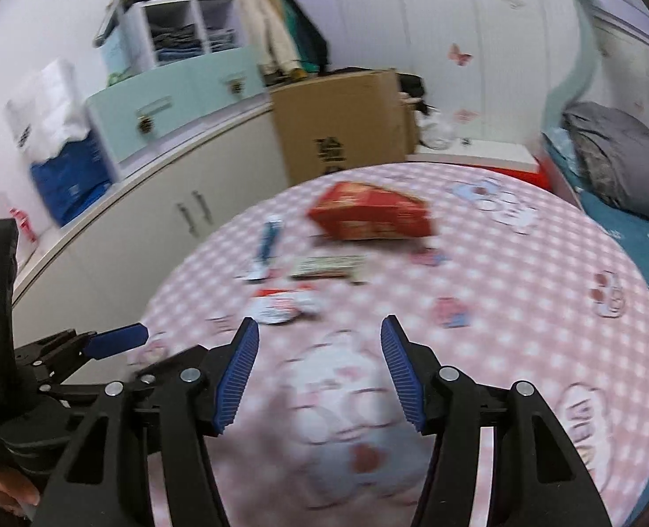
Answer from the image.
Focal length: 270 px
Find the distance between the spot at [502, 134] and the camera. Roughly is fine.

116 cm

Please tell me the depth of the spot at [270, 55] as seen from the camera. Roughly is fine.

91 cm

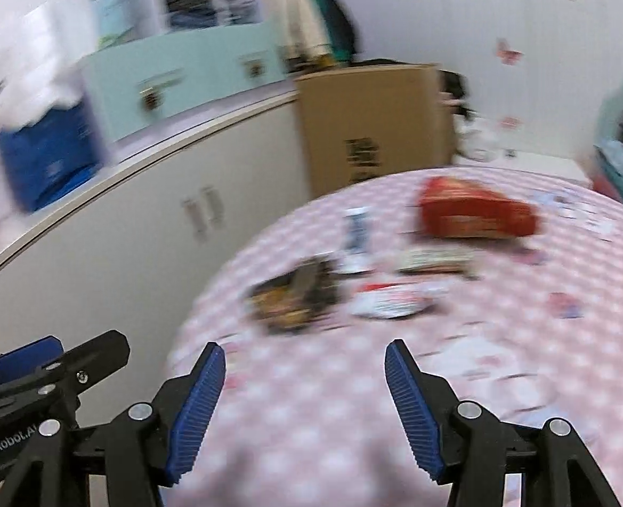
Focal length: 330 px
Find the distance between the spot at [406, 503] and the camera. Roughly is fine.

12 cm

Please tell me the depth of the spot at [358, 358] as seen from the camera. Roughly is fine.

21 cm

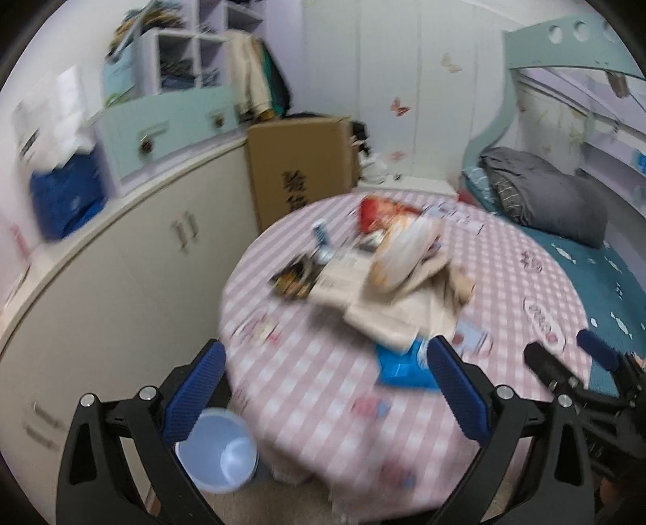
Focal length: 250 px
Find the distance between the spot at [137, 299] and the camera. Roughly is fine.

55 cm

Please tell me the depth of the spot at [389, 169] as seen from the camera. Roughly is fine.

161 cm

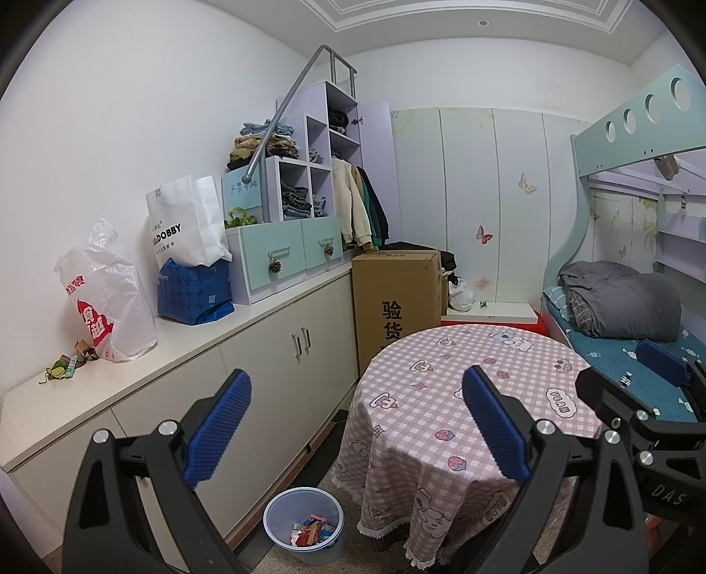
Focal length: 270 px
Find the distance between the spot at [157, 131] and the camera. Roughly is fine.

78 cm

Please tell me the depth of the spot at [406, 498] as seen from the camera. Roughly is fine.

43 cm

